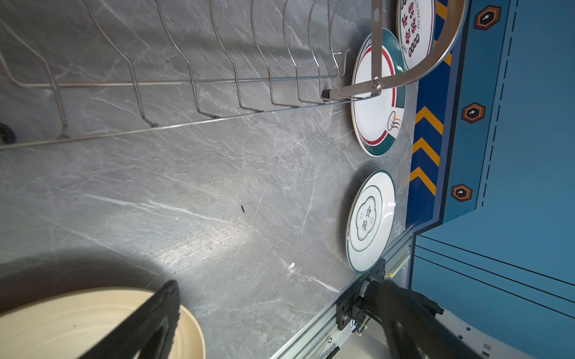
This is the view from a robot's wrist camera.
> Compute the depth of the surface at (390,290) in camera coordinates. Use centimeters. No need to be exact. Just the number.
9
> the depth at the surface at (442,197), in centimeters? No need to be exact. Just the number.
61
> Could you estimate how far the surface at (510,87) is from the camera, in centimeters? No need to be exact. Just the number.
48
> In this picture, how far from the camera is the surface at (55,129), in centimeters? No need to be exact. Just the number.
13
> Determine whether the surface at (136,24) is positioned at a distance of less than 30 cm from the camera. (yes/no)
Yes
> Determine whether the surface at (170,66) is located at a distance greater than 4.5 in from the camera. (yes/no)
Yes
